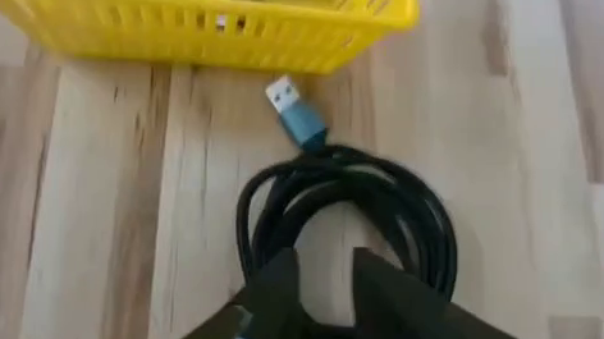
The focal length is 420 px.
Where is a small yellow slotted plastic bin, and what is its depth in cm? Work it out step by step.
Location: (190, 22)
Opposite edges: (10, 19), (416, 19)
Apparent span = 416 - 10 = 406 px
True span ≈ 14.3 cm
Distance = focal length × true span / apparent span = 420 × 14.3 / 406 = 14.8 cm
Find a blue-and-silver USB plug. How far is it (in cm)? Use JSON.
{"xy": [301, 120], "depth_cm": 18.7}
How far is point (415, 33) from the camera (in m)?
0.228
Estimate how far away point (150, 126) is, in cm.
17.9
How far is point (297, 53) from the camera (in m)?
0.170
